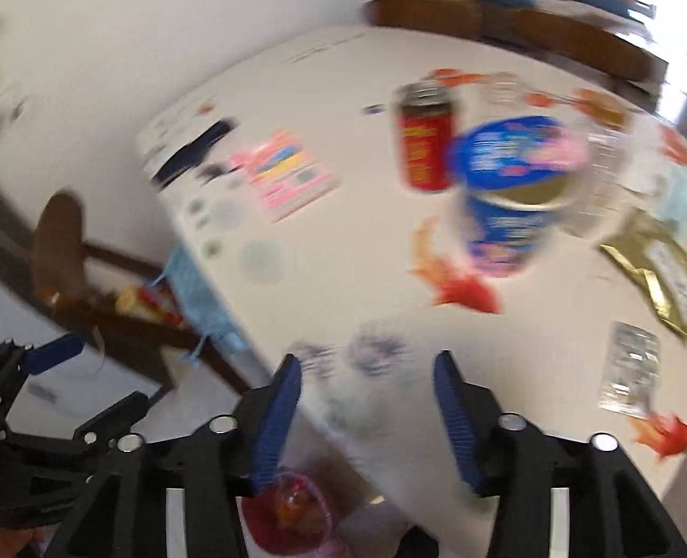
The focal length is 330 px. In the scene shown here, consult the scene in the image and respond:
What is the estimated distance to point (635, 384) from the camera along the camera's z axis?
0.603ft

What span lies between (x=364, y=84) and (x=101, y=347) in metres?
1.012

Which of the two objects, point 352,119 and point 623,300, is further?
point 352,119

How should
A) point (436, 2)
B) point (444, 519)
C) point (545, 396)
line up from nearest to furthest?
point (444, 519) < point (545, 396) < point (436, 2)

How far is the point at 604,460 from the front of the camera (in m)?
0.053

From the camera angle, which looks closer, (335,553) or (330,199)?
(330,199)

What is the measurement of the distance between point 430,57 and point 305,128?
361mm

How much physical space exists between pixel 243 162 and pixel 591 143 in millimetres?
424

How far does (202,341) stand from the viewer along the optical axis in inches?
26.68

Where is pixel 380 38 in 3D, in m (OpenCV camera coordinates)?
(0.087, -0.658, 0.716)

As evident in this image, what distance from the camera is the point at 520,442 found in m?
0.066

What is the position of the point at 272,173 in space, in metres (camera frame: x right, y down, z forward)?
(-0.091, -0.133, 0.395)

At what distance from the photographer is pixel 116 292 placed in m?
1.084

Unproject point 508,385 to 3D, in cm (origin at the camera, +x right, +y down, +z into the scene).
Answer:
(12.8, 8.4, 22.4)

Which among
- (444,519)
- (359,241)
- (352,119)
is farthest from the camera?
(352,119)

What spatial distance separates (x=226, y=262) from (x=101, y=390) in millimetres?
922

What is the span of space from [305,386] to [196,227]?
0.275 metres

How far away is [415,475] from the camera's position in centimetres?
20.6

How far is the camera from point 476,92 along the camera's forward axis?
46.0 centimetres

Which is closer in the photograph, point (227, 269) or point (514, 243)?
point (514, 243)

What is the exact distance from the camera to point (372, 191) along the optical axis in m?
0.369

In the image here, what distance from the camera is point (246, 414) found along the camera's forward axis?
0.283 ft

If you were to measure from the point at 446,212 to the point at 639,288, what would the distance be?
0.744 ft
